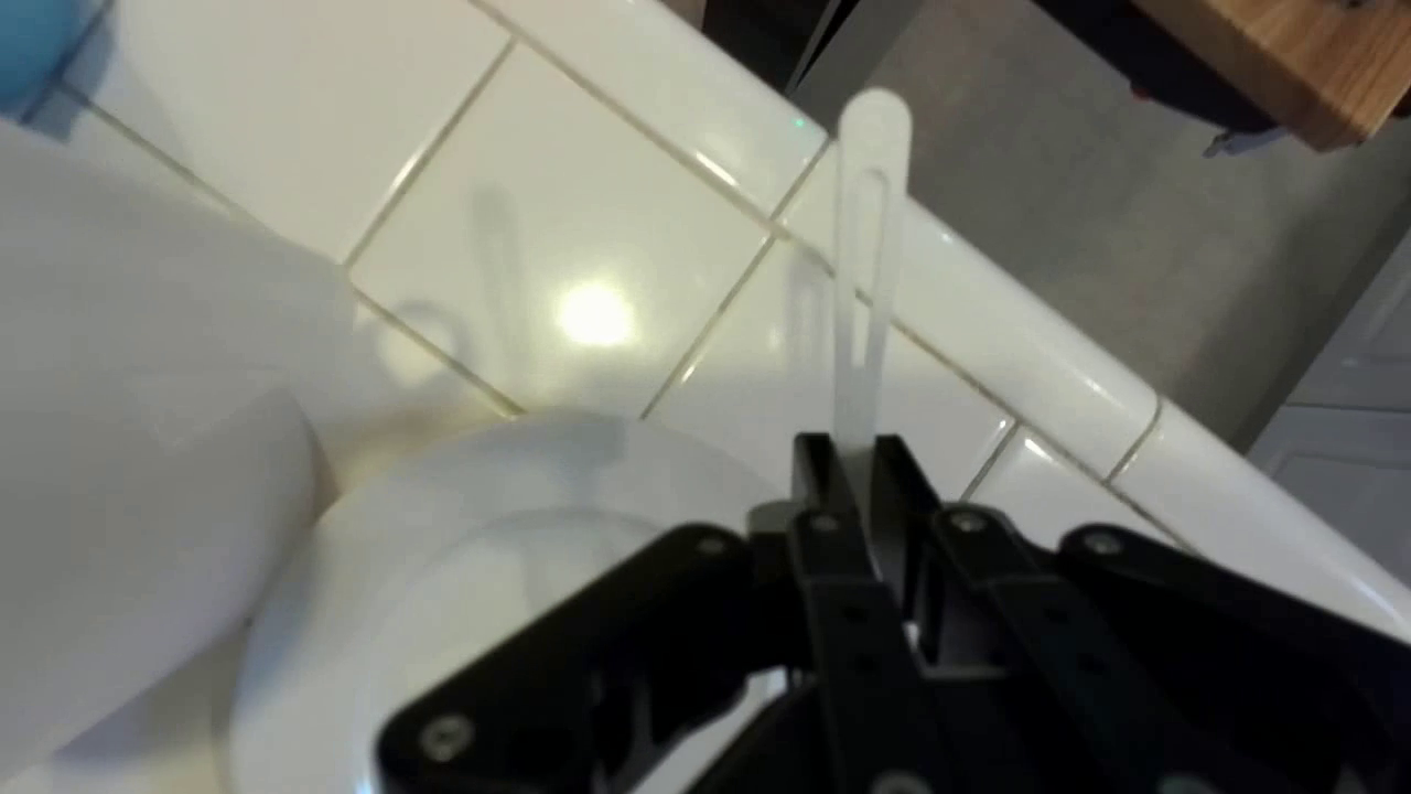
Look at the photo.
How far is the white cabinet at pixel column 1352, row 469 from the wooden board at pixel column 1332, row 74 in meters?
My estimate is 0.868 m.
